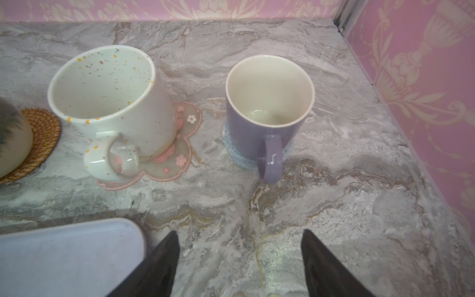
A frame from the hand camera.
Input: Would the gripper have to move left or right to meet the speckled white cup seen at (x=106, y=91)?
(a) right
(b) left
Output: b
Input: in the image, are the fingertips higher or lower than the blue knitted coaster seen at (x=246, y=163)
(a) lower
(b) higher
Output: a
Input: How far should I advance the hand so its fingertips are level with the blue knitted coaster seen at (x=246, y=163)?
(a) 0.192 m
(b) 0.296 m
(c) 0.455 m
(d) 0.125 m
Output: d
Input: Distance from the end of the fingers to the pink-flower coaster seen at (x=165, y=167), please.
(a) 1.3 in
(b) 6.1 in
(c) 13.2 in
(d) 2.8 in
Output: b
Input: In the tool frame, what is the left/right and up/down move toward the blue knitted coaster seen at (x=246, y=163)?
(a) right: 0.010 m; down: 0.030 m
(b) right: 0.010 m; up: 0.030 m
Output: a
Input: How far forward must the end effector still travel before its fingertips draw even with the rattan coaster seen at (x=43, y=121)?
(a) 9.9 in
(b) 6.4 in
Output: b
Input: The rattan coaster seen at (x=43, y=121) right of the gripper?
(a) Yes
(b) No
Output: b
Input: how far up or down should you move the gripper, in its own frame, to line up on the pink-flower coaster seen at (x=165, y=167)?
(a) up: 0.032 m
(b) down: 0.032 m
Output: b
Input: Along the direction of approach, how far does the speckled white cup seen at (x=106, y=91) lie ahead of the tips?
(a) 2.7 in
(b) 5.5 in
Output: b
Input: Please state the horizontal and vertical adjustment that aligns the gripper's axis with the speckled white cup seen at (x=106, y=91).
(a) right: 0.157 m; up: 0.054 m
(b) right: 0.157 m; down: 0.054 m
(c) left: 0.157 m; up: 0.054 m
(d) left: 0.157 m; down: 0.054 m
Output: c
